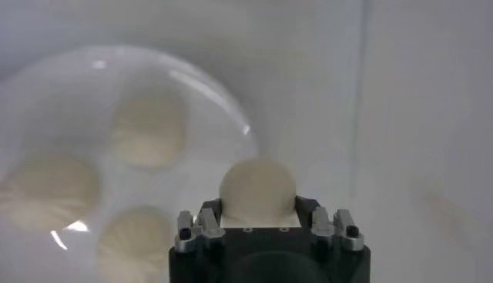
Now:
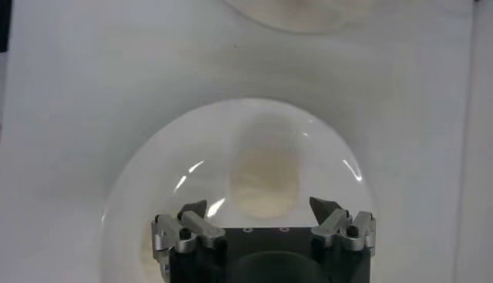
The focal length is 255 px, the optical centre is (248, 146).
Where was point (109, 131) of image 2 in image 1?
out of view
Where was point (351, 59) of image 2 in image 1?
[244, 21]
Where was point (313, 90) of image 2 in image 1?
[204, 47]
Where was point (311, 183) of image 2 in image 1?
[200, 135]
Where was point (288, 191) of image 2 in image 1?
[176, 142]
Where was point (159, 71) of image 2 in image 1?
[28, 13]
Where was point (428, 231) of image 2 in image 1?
[322, 186]
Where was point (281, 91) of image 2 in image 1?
[170, 45]
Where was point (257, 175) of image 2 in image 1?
[142, 126]
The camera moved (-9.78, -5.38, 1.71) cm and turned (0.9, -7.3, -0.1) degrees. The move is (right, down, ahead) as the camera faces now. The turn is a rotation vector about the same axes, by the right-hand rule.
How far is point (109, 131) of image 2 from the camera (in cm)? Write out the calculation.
In image 1: out of view, so can't triangulate
Depth by eye ≈ 26.4 cm
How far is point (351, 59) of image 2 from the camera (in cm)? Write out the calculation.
In image 1: (244, 21)
Lens distortion: small
With the camera's turn undone = (244, 21) rotated by (-0.9, 7.3, 0.1) degrees = (277, 25)
Parallax in x = 277 − 351 = -74 px
Pixels from centre = 277 − 248 = 29 px
Depth = (focal length × move right − pixels from centre × move ahead) ÷ parallax = (255 × (-9.78) − 29 × 1.71) ÷ (-74) = (-2493.9 − 49.59) ÷ (-74) = -2543.49 ÷ (-74) = 34.4 cm
